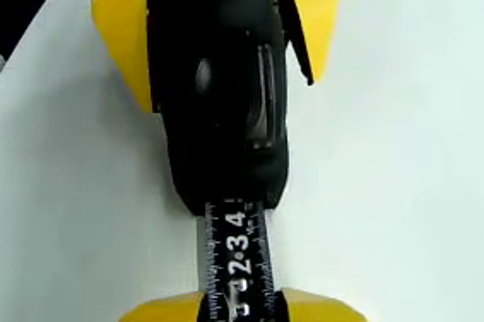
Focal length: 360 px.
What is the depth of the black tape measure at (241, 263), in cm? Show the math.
Physical size ≈ 2.2 cm
Edge pixels: (207, 265), (269, 263)
Size in the image = sqrt((269 - 207)^2 + (265 - 263)^2) = 62 px
Distance = focal length * physical size / size in the image = 360 * 2.2 / 62 = 12.8 cm
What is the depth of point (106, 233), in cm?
14.7
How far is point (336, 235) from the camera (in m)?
0.140
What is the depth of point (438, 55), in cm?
21.2
